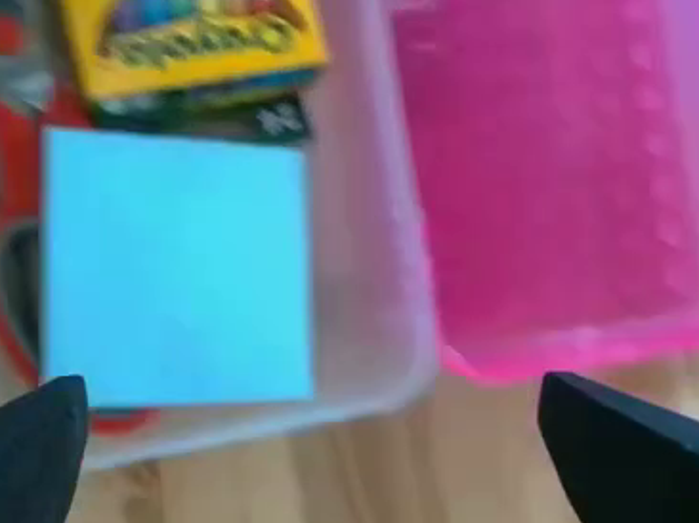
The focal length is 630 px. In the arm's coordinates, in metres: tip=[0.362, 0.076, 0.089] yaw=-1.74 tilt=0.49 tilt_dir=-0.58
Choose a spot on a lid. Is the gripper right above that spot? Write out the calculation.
Lid: pixel (596, 140)
Where the gripper would land: (251, 380)
Offset right in the picture ~ 0.143 m
Offset up in the picture ~ 0.090 m
Picture right, in the arm's axes = (cos(yaw), sin(yaw)) = (cos(-1.74), sin(-1.74)) = (-0.168, -0.986)
Picture up, in the arm's axes = (-sin(yaw), cos(yaw)) = (0.986, -0.168)
Move = offset right * picture right + offset up * picture up = 0.143 * (-0.168, -0.986) + 0.090 * (0.986, -0.168) = (0.065, -0.156) m
New position = tip + move = (0.362, 0.076) + (0.065, -0.156) = (0.427, -0.080) m
Distance to move = sqrt(0.065**2 + (-0.156)**2) = 0.169 m
Lined up (within 0.02 m)? 0.169 >= 0.02, so no
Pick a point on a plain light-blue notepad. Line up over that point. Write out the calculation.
Plain light-blue notepad: pixel (178, 266)
Where the gripper would land: (251, 380)
Offset right in the picture ~ -0.021 m
Offset up in the picture ~ 0.032 m
Picture right, in the arm's axes = (cos(yaw), sin(yaw)) = (cos(-1.74), sin(-1.74)) = (-0.168, -0.986)
Picture up, in the arm's axes = (-sin(yaw), cos(yaw)) = (0.986, -0.168)
Move = offset right * picture right + offset up * picture up = -0.021 * (-0.168, -0.986) + 0.032 * (0.986, -0.168) = (0.035, 0.015) m
New position = tip + move = (0.362, 0.076) + (0.035, 0.015) = (0.397, 0.091) m
Distance to move = sqrt(0.035**2 + 0.015**2) = 0.038 m
Lined up already (within 0.02 m)? 0.038 >= 0.02, so no
